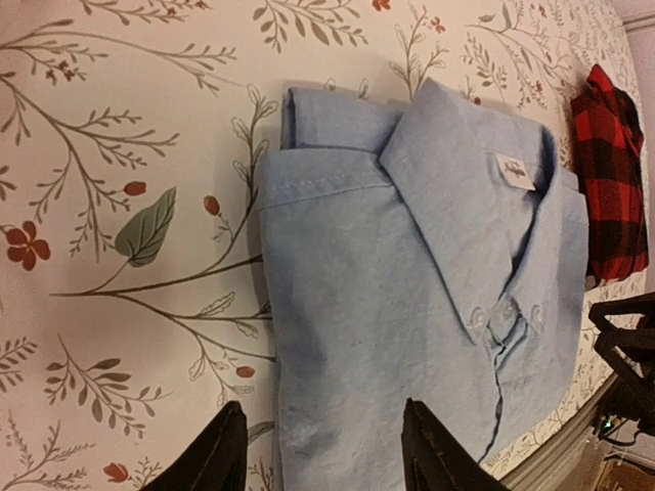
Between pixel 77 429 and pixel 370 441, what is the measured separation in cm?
12.8

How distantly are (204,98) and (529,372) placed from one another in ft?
0.77

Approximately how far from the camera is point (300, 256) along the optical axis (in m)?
0.12

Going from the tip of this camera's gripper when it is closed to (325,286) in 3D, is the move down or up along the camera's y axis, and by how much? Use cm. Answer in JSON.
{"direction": "up", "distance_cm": 3.5}

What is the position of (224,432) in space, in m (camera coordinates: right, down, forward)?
(-0.024, 0.046, 0.073)

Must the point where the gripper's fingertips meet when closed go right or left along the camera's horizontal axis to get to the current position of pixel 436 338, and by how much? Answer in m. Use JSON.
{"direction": "right", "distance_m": 0.049}

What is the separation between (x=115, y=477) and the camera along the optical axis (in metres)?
0.11

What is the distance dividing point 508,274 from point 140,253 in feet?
0.57

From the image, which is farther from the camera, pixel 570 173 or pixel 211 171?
pixel 570 173

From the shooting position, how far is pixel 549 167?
0.622ft

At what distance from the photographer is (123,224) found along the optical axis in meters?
0.12

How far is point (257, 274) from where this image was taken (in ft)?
0.46

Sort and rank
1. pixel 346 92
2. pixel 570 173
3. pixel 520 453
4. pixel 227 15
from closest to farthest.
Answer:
pixel 227 15, pixel 346 92, pixel 570 173, pixel 520 453

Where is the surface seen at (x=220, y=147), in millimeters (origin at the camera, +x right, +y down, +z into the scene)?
(-41, -37, 131)

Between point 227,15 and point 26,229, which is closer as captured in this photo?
point 26,229

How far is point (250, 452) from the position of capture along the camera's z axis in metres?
0.14

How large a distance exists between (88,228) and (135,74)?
62 millimetres

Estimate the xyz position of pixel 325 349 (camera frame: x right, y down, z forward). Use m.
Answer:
(0.001, 0.040, 0.125)

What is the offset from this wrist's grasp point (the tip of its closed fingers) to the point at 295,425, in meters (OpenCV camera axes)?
(-0.012, 0.022, 0.032)

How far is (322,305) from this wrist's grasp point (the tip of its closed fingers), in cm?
4.3

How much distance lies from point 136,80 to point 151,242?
6.4cm

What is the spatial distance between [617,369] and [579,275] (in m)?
0.09

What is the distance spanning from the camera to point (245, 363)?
0.461ft

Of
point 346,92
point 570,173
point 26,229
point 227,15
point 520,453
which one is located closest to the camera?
point 26,229

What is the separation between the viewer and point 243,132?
0.14 metres

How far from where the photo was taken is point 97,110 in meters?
0.11

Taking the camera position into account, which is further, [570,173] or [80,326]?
[570,173]
